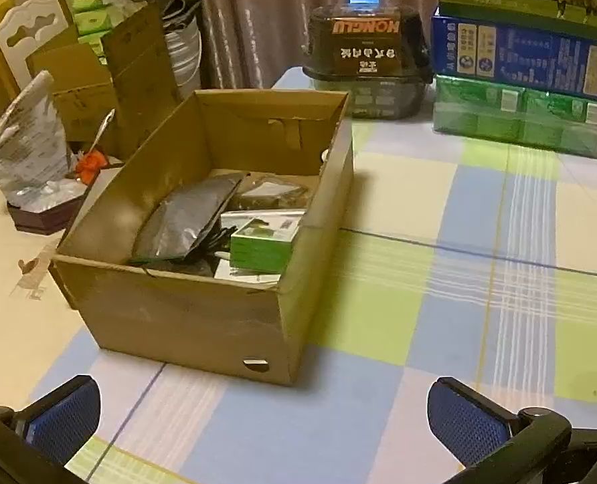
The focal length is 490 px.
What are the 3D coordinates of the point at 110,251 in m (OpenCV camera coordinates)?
(-0.196, 0.009, 0.499)

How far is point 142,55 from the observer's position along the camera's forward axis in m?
1.371

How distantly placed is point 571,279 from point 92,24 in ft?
4.927

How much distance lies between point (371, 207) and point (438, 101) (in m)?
0.218

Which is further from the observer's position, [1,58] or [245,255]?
[1,58]

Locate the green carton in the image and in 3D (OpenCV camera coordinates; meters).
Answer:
(263, 246), at (-0.031, 0.004, 0.446)

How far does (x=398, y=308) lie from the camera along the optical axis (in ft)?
1.650

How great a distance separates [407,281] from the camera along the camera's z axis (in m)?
0.530

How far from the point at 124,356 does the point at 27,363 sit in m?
0.491

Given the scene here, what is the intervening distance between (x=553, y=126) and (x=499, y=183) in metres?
0.138

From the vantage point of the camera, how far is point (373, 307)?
19.92 inches

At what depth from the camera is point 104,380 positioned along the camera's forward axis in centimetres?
45.6

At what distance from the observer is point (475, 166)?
0.674 metres

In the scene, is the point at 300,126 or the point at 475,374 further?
the point at 300,126

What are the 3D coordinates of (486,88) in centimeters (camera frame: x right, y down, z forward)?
(27.4, -22.2, 66.6)

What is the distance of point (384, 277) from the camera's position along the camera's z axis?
53.6 cm

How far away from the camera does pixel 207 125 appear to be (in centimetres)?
67.0

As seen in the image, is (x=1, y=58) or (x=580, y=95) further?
(x=1, y=58)
